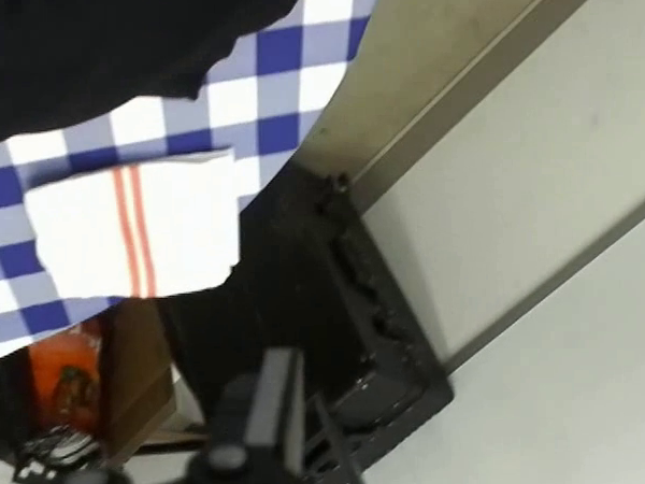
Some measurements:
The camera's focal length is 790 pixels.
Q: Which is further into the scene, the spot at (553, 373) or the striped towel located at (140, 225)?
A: spot at (553, 373)
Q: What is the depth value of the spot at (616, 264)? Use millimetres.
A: 1339
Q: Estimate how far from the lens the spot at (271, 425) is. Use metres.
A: 0.126
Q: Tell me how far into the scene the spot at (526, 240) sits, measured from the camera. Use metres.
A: 1.477
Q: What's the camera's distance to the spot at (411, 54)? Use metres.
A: 1.598
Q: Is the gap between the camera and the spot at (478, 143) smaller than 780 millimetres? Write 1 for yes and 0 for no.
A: 0
